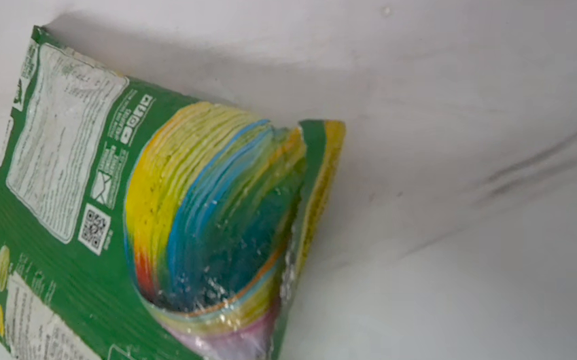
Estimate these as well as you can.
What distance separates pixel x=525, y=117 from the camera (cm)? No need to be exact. 12 cm
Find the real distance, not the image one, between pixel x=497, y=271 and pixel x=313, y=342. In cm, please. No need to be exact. 5 cm
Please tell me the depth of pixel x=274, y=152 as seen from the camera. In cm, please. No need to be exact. 12 cm
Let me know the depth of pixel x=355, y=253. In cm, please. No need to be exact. 14 cm
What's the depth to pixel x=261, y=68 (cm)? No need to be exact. 15 cm
